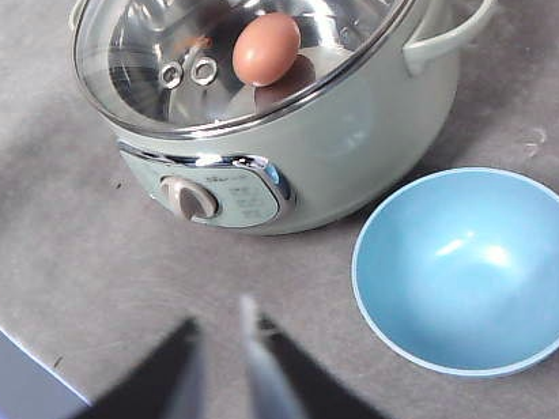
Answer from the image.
Work out how far the plate near (x=475, y=270) is from the camera's viewpoint. Roughly is fine. Tell me briefly.
Answer: 14 in or so.
The gripper should point straight at the brown egg near (x=268, y=48). How far must it move in each in-plane direction? Roughly is fine. Answer in a sentence.
Answer: You'd go 1 in right and 1 in up.
Say whether the arm needs to shift left or right to align with the plate near (x=475, y=270). Answer in a sentence.
Answer: For the plate near (x=475, y=270), it's right.
Along the approach axis only, how far from the fingertips to the brown egg near (x=268, y=48)? Roughly is fine. Tell me briefly.
Answer: Around 13 in forward.
